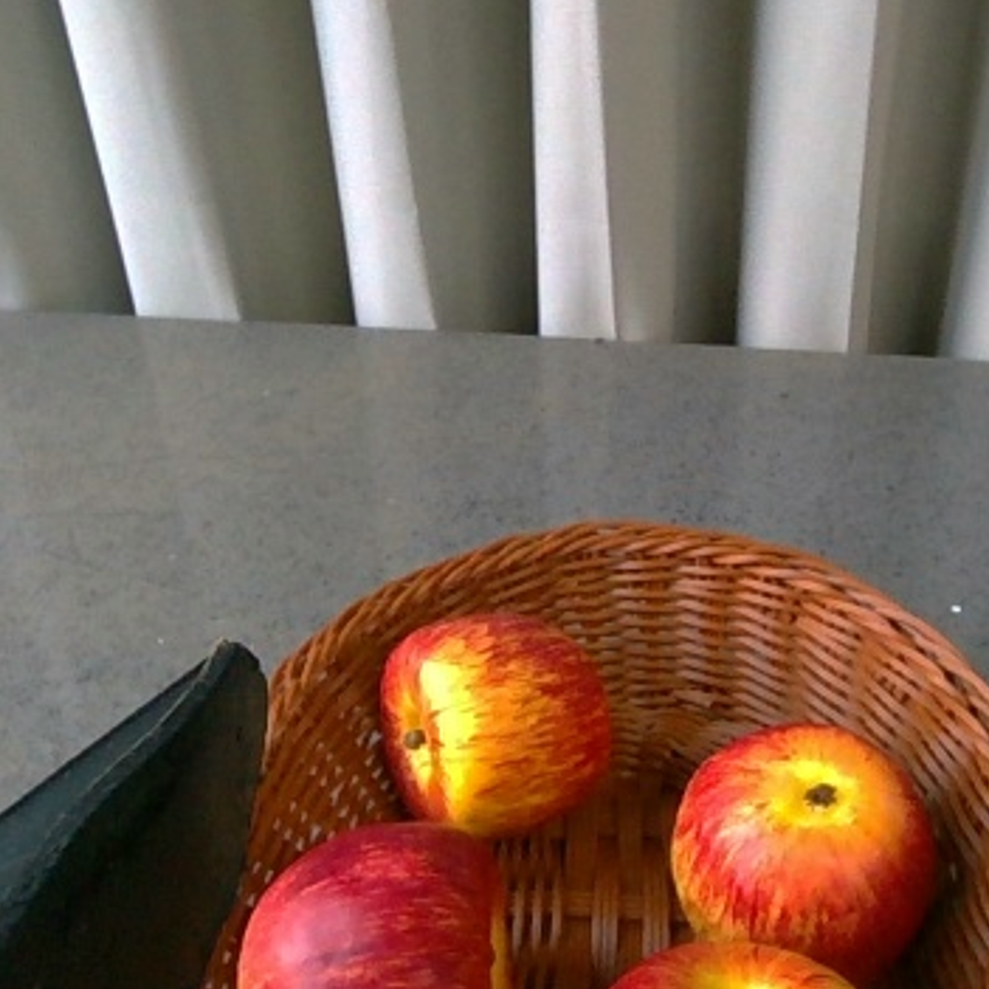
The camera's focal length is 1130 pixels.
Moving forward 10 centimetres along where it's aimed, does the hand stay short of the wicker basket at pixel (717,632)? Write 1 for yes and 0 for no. 1
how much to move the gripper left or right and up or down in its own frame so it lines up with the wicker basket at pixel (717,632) right: 3.1 centimetres, then down: 18.5 centimetres
